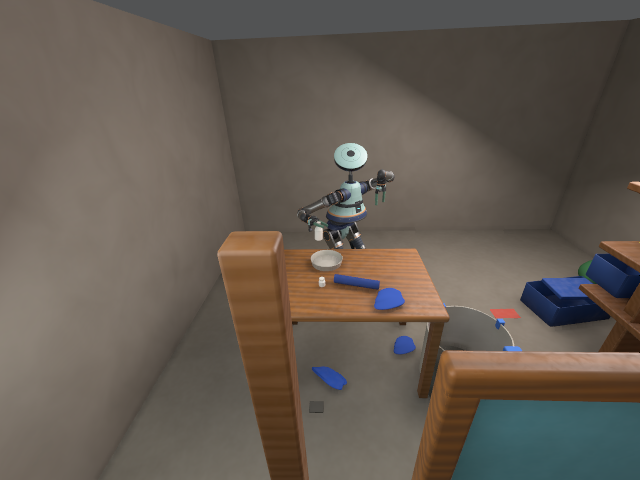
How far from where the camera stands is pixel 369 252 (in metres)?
2.320

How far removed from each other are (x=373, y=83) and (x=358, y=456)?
11.806 feet

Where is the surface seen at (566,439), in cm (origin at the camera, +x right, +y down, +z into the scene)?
(62.5, 50.6, 73.7)

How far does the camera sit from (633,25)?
9.904ft

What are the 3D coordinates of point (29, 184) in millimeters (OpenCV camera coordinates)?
(-1329, -254, 1330)

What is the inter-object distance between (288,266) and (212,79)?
2.542 metres

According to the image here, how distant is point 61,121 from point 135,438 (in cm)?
193.8

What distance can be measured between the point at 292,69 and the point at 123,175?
2373 millimetres

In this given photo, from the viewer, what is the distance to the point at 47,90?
1418 mm

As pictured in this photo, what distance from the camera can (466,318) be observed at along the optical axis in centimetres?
225.6

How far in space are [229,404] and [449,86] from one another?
3917 mm

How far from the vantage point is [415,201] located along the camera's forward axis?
4.112 metres

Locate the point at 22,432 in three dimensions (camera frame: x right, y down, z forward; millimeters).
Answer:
(-1320, 854, 1290)

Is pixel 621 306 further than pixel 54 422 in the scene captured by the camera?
Yes

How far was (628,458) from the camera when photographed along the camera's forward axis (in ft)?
2.511

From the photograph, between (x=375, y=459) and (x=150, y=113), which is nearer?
(x=375, y=459)

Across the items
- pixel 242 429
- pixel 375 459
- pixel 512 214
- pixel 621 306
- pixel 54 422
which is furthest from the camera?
pixel 512 214

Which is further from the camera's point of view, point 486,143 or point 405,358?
point 486,143

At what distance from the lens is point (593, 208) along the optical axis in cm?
350.8

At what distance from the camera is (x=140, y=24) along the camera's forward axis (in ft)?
6.899

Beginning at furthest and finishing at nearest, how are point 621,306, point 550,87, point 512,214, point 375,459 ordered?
point 512,214 > point 550,87 > point 621,306 > point 375,459

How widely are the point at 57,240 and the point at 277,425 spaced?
1.501 metres

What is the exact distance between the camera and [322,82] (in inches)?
136.09
